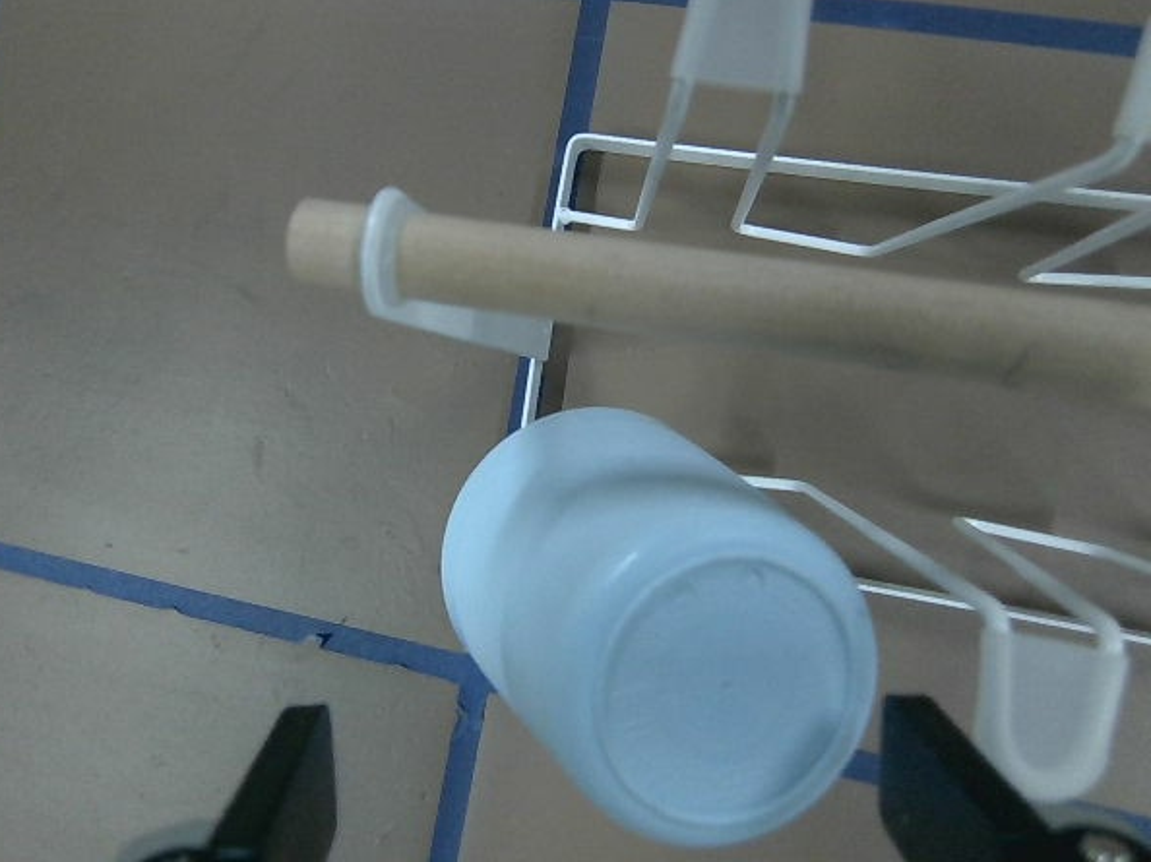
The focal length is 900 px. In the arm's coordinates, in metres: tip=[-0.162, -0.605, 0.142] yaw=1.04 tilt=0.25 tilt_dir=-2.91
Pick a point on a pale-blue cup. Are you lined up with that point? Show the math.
Pale-blue cup: pixel (657, 628)
Spot straight below the gripper: (603, 727)
Gap right in the image: about 0.011 m
Gap up in the image: about 0.021 m
Image right, in the arm's axes = (cos(yaw), sin(yaw)) = (cos(1.04), sin(1.04)) = (0.506, 0.862)
Image up, in the arm's axes = (-sin(yaw), cos(yaw)) = (-0.862, 0.506)
Move = gap right * image right + gap up * image up = 0.011 * (0.506, 0.862) + 0.021 * (-0.862, 0.506) = (-0.013, 0.020) m
New position = tip + move = (-0.162, -0.605) + (-0.013, 0.020) = (-0.175, -0.585) m
Distance to move = sqrt((-0.013)^2 + 0.020^2) = 0.024 m
Lined up (within 0.02 m)? 0.024 >= 0.02, so no
